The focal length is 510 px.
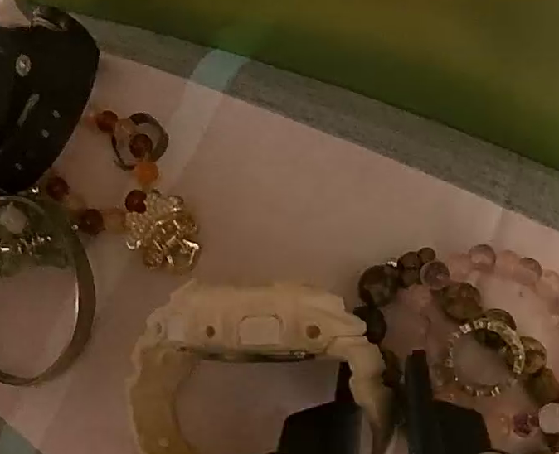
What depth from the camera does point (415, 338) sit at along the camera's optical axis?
135mm

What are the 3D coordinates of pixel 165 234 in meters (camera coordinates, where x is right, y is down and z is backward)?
(-0.035, 0.002, -0.155)

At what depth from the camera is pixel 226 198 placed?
15.8cm

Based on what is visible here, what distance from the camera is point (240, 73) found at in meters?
0.175

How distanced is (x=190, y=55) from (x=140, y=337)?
0.339ft

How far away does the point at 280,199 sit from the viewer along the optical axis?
156mm

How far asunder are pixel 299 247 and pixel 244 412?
50 millimetres

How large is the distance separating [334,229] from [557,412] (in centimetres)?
8.3

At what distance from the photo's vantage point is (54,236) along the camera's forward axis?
158 mm

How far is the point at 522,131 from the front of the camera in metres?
0.139

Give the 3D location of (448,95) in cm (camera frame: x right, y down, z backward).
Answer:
(4.9, -4.0, -14.2)

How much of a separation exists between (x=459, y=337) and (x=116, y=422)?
0.102 m

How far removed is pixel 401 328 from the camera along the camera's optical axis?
13.6 centimetres

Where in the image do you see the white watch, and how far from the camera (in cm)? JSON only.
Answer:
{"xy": [245, 337], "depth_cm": 12.1}

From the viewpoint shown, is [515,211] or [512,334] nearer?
[512,334]

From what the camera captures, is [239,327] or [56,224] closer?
[239,327]

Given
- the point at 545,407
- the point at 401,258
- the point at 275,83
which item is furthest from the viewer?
the point at 275,83

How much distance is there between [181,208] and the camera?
158 mm
